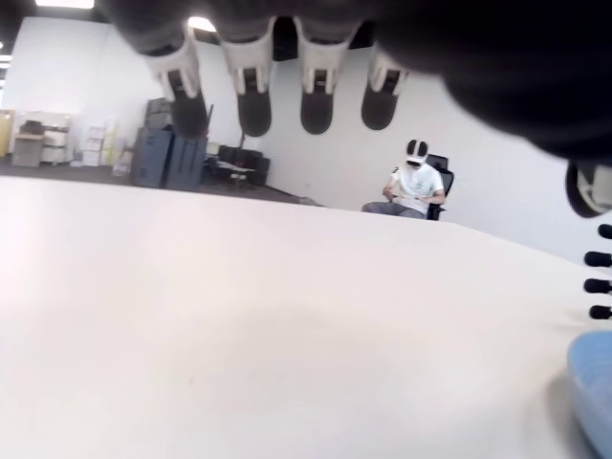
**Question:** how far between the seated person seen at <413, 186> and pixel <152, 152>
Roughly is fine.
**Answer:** 308 cm

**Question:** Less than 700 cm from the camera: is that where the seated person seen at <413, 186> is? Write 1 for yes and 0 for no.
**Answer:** 1

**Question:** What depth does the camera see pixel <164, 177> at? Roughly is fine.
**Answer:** 465 cm

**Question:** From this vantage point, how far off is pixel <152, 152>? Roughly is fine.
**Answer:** 453 cm

